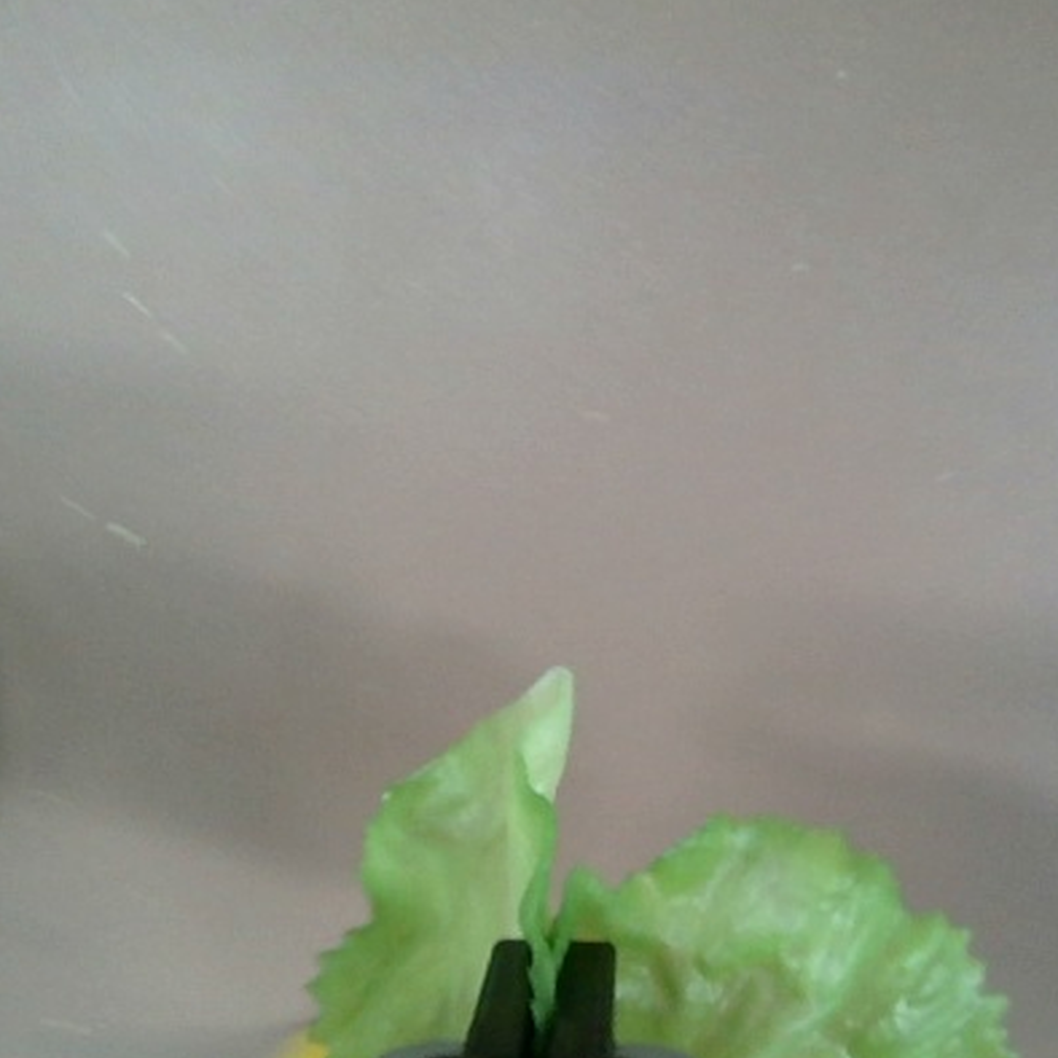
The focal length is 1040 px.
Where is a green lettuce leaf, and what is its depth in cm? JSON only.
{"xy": [777, 959], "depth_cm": 16.8}
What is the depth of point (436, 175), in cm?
32.4
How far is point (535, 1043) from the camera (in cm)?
14.2
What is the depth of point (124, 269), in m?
0.338
